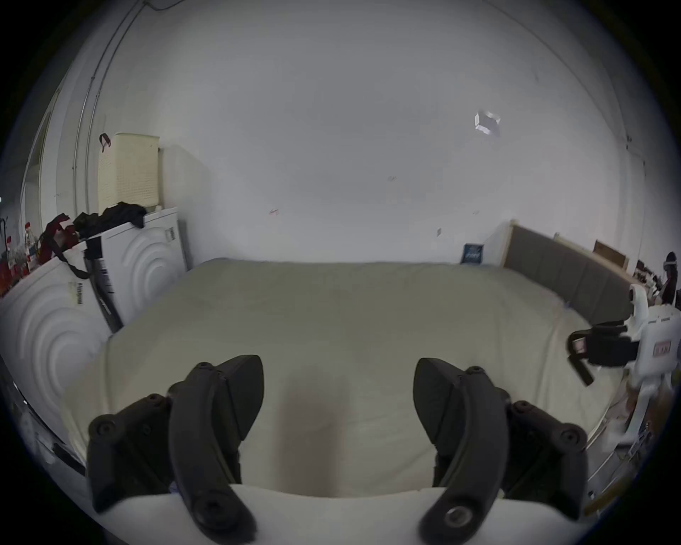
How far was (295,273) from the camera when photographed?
919mm

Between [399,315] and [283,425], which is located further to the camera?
[399,315]

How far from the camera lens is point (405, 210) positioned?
1.072m

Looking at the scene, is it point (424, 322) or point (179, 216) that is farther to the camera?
point (179, 216)

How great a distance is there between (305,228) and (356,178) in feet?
1.288

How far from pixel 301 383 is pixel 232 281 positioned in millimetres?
594

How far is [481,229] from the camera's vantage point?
1130 mm

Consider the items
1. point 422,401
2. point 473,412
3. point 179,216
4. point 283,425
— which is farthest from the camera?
point 179,216

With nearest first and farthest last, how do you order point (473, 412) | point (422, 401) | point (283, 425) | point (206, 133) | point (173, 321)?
point (473, 412) < point (422, 401) < point (283, 425) < point (173, 321) < point (206, 133)

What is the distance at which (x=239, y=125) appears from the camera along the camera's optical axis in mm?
829

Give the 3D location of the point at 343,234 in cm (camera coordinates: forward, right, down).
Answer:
(111.1, 1.4, -21.9)

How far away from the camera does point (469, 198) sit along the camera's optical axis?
1.047 meters

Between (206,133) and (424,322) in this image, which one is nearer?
(424,322)

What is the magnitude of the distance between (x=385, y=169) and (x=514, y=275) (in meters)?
1.047

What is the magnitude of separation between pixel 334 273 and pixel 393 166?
660 millimetres

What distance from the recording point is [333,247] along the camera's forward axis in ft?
3.736

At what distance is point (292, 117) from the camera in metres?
0.840

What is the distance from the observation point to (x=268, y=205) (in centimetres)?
102.8

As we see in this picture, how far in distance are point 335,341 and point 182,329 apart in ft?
1.586

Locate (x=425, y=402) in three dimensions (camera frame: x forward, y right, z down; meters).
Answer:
(0.085, 0.044, 0.067)

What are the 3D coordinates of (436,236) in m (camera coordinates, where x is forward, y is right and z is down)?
(1.141, 0.587, -0.226)

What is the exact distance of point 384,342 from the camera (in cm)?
52.5

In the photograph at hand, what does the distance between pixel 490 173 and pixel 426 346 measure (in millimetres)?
1228
